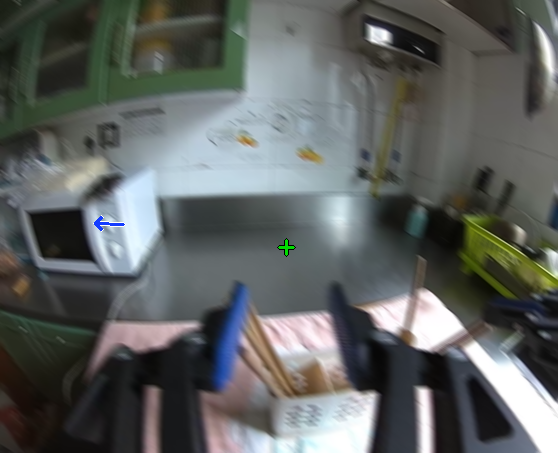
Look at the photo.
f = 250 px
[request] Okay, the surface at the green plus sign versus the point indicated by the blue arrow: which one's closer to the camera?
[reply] The point indicated by the blue arrow.
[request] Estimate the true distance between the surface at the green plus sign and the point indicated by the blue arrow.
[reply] 58.2 centimetres.
